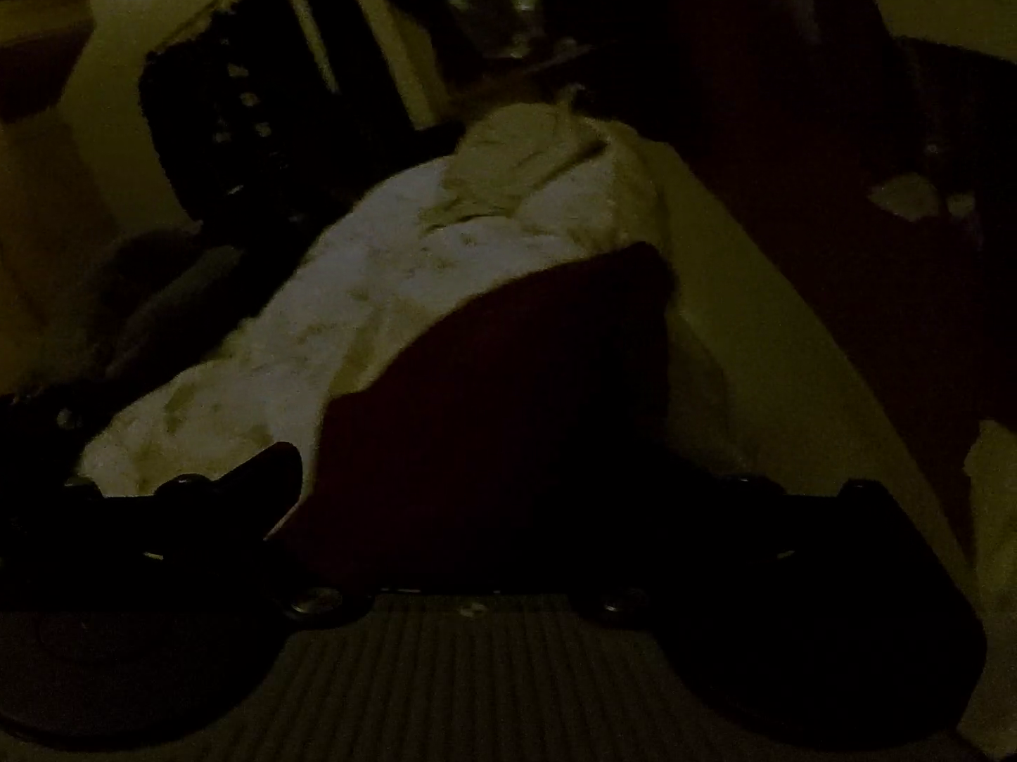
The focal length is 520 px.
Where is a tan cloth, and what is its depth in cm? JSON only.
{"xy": [518, 147], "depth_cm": 69.4}
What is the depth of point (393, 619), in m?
0.055
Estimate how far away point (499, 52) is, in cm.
154.4
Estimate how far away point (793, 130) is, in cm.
142.5
